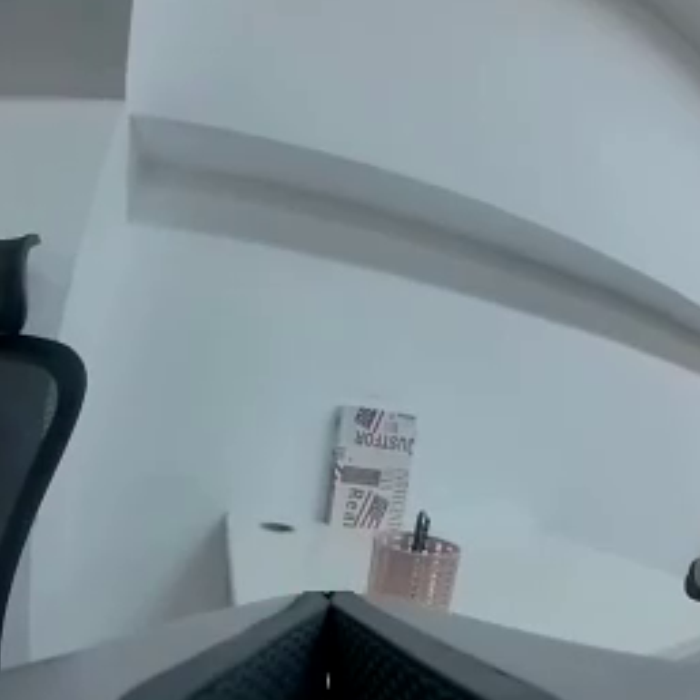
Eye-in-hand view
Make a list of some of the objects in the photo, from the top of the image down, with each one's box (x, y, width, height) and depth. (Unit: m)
1. white printed box: [330, 406, 87, 122], 0.861 m
2. pink pen holder: [368, 531, 92, 79], 0.349 m

